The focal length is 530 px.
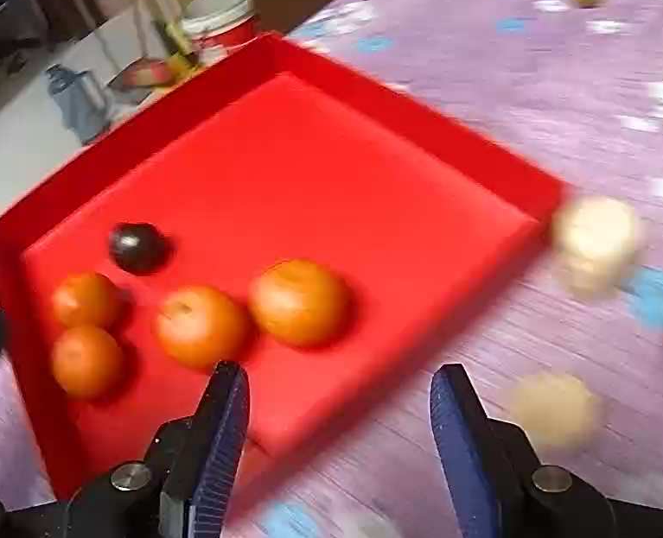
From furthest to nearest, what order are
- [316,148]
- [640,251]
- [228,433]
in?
[316,148], [640,251], [228,433]

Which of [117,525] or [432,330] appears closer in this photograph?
[117,525]

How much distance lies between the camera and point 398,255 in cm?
23.7

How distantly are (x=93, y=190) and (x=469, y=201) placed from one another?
0.232 metres

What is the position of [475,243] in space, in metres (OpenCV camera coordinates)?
(0.064, -0.011, 0.230)

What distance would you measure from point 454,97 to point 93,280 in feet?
0.749

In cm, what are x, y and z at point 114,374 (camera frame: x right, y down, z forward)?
(-9.7, 4.8, 22.0)

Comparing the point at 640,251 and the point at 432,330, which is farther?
the point at 640,251

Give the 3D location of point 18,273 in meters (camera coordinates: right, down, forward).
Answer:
(-0.196, 0.005, 0.292)

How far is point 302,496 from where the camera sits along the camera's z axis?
18.5 centimetres

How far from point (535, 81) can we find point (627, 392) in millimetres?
201

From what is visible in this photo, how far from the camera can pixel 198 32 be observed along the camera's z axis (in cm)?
177.5

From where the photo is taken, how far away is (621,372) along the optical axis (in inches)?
6.96

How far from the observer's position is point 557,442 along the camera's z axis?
0.511 ft

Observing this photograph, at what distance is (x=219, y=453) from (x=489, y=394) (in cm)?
12.8

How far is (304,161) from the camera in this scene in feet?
0.956

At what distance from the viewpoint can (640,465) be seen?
0.504 feet

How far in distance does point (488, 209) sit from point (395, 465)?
0.408ft

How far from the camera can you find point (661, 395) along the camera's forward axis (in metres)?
0.165

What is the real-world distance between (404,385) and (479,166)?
0.109m

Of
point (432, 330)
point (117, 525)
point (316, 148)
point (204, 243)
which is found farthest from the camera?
point (316, 148)

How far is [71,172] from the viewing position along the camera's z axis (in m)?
0.301

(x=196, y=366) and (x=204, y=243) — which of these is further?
(x=204, y=243)
